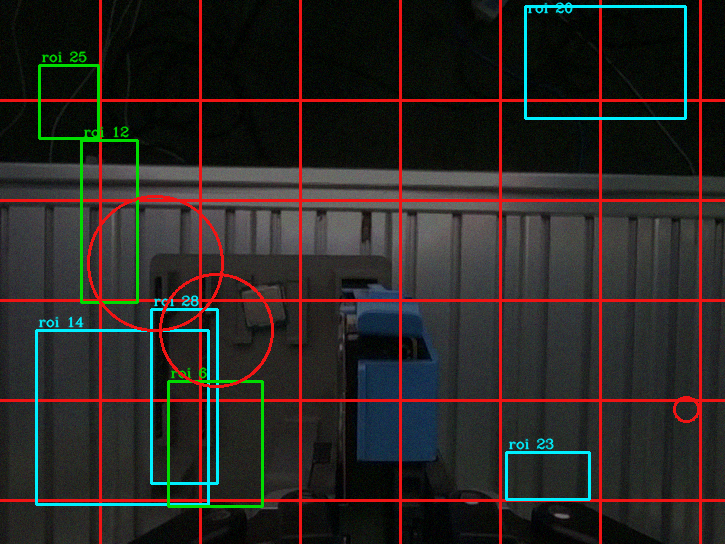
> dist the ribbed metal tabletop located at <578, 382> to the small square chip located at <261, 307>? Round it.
29 cm
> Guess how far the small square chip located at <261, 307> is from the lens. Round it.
42 cm
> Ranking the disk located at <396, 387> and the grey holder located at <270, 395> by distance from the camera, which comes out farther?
the grey holder
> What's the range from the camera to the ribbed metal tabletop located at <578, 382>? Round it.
45 cm
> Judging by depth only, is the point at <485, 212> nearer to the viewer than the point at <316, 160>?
yes
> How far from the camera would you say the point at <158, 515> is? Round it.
42 cm
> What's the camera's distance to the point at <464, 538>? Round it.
9 cm
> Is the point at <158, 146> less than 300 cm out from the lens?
yes
